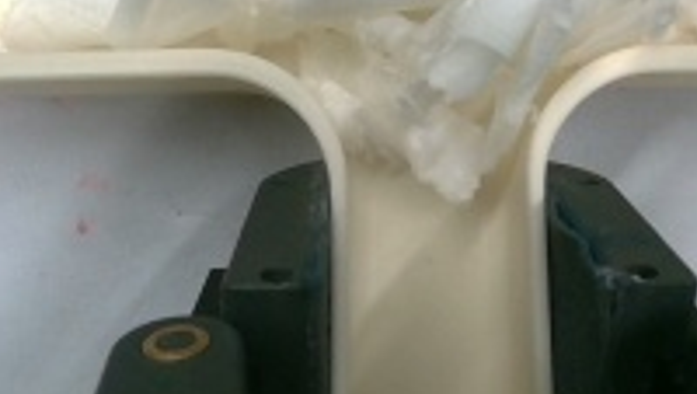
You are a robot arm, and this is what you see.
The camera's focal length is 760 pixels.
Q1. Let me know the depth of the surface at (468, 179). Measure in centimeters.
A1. 9.4

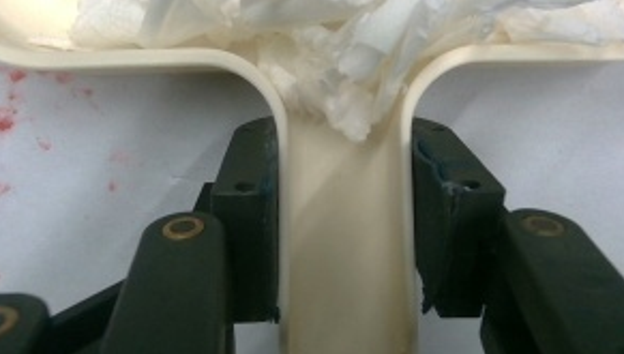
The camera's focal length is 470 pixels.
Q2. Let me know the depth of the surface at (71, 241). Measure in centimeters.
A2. 10.7

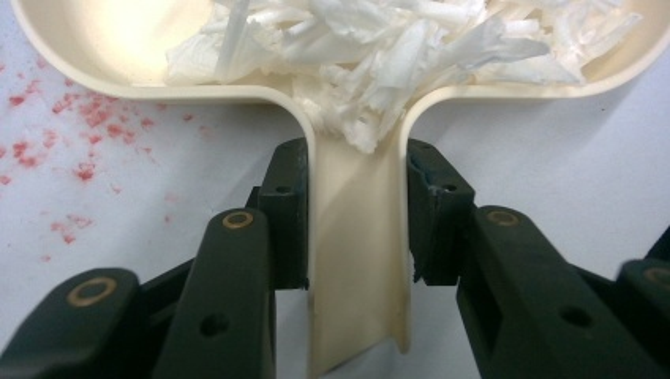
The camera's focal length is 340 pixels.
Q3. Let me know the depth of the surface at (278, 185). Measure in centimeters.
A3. 7.0

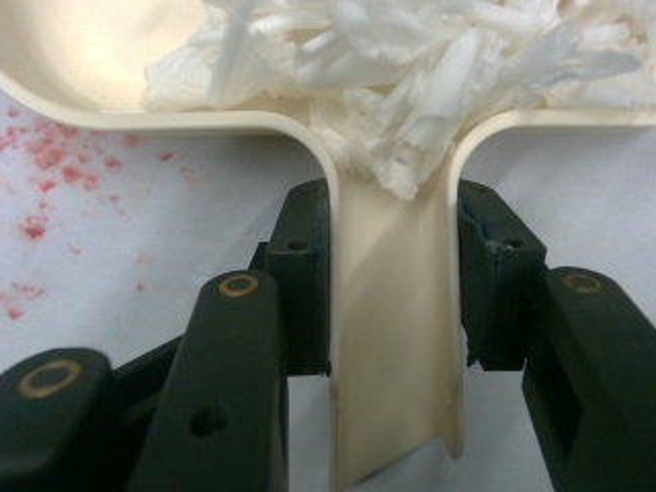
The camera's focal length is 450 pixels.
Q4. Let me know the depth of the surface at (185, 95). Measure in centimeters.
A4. 8.8

